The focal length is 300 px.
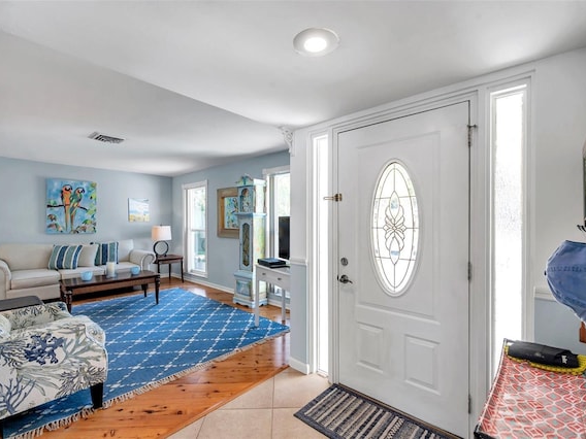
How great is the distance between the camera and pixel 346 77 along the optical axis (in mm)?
1707

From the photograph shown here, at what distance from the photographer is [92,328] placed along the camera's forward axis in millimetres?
2189

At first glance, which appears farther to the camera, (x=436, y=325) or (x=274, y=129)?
(x=274, y=129)

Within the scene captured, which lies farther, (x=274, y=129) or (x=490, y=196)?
(x=274, y=129)

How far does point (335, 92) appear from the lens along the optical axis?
1897 millimetres

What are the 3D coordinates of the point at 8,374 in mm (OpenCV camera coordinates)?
(-1636, 894, 1739)

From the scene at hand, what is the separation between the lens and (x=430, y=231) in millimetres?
1898

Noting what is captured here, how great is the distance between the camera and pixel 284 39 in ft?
4.40

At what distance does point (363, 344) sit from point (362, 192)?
1.12 m

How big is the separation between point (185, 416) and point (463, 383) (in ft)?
5.82

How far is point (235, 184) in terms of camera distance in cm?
478

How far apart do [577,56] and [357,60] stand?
1.01 metres

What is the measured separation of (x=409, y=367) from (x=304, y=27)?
203 cm

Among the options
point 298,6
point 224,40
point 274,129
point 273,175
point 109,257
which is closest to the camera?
point 298,6

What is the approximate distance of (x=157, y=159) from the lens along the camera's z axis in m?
5.03

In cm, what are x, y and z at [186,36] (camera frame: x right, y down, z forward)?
(-46, -79, 131)

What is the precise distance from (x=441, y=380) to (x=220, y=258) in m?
4.35

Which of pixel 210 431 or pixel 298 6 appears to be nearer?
pixel 298 6

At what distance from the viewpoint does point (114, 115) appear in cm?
294

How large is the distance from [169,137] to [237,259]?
7.58 feet

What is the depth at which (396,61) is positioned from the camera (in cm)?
153

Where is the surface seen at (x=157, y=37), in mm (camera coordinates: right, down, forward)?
(-590, -792, 1315)

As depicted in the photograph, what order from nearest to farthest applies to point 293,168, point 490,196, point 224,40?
point 224,40 < point 490,196 < point 293,168
